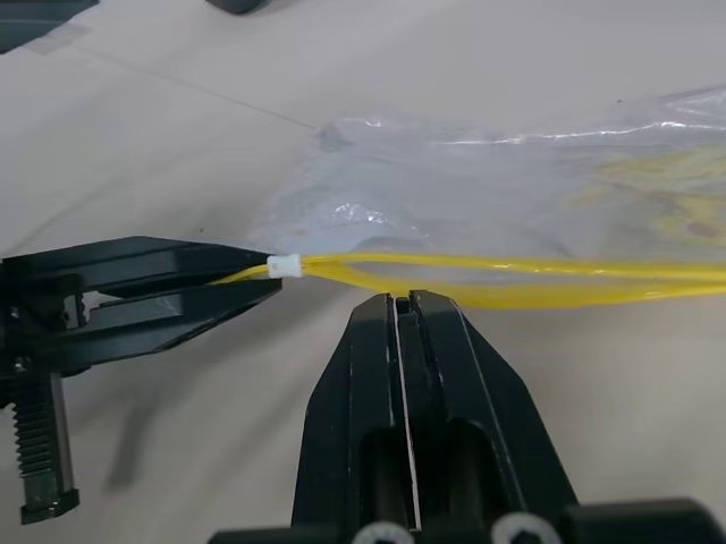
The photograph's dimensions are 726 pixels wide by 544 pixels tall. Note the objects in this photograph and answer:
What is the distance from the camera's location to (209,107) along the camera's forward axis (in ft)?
1.03

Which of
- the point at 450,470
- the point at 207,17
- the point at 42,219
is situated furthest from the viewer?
the point at 207,17

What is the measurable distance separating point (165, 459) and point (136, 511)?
0.02 m

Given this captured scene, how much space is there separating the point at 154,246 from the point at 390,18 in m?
0.29

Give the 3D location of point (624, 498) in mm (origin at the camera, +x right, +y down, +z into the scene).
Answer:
(78, 66, 130)

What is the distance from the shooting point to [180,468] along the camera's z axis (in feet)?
0.51

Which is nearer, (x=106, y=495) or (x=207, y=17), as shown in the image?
(x=106, y=495)

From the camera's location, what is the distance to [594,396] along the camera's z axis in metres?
0.14

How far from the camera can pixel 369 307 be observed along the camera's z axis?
0.283ft

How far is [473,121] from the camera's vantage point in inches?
8.87

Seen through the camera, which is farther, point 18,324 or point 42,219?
point 42,219

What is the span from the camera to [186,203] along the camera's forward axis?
24.8 cm

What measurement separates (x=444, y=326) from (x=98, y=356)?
0.11 meters

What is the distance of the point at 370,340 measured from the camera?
7.5cm

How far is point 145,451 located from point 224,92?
0.841ft

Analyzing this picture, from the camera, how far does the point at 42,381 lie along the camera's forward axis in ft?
0.43

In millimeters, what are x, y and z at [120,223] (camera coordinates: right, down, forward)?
(-132, -27, 253)

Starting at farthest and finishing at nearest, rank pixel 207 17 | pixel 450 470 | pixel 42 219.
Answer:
pixel 207 17, pixel 42 219, pixel 450 470

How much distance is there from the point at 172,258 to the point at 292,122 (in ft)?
0.55

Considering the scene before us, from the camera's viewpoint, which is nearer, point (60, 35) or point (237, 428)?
point (237, 428)

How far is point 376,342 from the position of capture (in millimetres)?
74

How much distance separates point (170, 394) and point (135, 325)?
0.156ft

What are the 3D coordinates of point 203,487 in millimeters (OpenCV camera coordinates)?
(-51, 72, 150)
